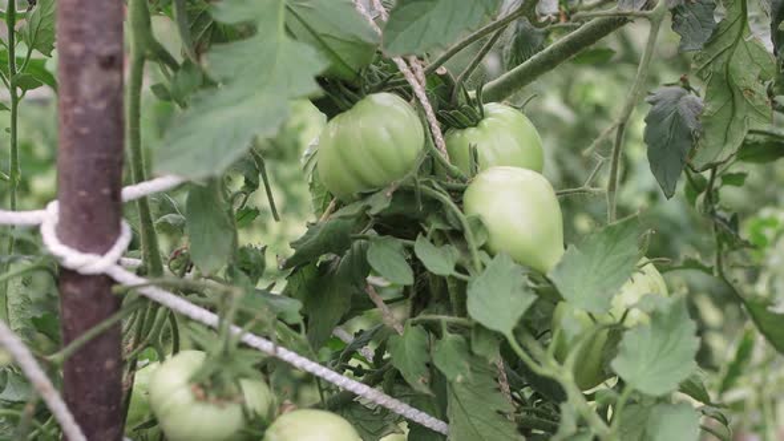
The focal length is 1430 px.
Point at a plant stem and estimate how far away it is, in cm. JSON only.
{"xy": [550, 57], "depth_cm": 116.4}
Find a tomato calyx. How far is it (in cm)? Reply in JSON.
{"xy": [464, 109], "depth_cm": 101.7}
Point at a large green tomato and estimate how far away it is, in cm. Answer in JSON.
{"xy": [599, 338], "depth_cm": 92.6}
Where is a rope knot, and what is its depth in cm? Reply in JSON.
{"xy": [76, 255], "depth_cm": 83.1}
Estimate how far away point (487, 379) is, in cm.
91.7
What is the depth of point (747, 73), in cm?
115.0
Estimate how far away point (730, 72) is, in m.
1.16
